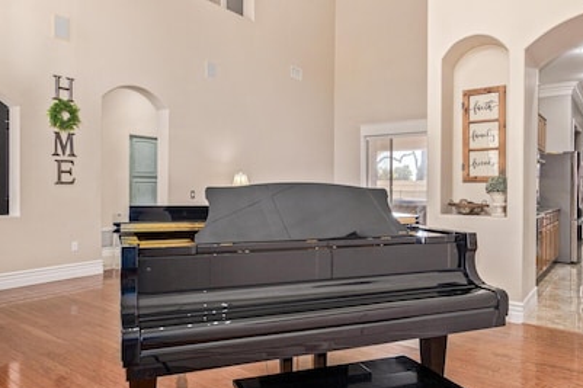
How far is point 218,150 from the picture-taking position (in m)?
7.27

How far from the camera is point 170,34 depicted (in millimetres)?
6469

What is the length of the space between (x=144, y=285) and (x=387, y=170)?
25.6ft

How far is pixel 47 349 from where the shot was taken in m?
3.21

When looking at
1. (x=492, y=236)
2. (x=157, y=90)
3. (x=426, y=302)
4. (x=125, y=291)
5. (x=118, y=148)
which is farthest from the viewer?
(x=118, y=148)

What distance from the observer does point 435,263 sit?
2.12m

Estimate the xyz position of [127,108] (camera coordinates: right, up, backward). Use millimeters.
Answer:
(-2819, 1476, -7681)

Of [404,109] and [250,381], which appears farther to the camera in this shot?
[404,109]

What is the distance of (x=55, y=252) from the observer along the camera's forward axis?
532cm

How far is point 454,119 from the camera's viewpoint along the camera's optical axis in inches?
185

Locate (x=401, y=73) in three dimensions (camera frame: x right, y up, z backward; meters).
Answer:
(2.08, 2.29, -8.61)

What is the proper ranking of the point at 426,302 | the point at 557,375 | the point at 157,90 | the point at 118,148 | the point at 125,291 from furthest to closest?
the point at 118,148, the point at 157,90, the point at 557,375, the point at 426,302, the point at 125,291

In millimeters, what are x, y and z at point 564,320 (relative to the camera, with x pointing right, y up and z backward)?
(2399, -1107, -4099)

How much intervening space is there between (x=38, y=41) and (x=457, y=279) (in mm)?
5122

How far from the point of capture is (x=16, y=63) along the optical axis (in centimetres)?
485

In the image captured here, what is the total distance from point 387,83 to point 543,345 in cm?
625

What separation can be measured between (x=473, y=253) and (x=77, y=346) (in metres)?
2.77

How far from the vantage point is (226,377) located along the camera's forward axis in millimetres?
2837

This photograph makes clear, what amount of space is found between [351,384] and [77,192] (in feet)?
15.8

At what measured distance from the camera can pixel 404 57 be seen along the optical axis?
8.56m

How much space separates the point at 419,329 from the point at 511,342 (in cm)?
212

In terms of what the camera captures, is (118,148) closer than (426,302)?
No

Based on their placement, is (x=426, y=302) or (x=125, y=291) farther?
(x=426, y=302)
